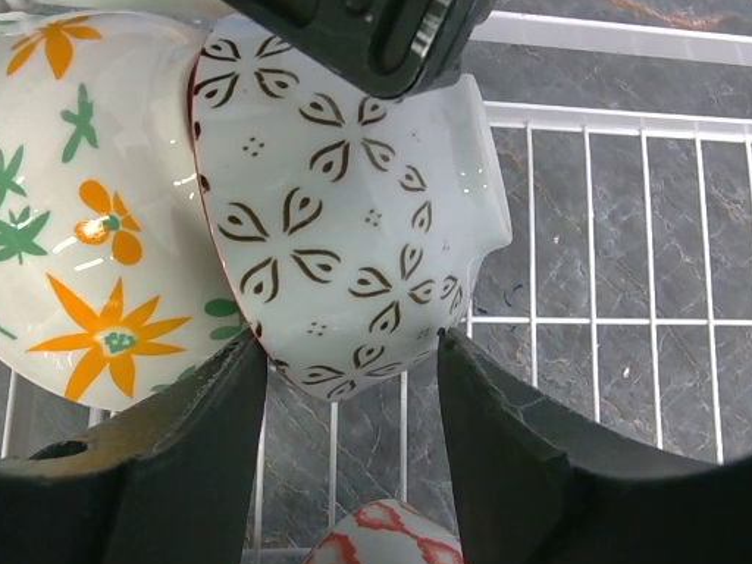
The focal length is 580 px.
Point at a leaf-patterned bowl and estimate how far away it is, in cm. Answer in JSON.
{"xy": [356, 209], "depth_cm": 12.4}
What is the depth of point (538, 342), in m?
0.274
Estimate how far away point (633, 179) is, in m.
0.296
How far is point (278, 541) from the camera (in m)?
0.243
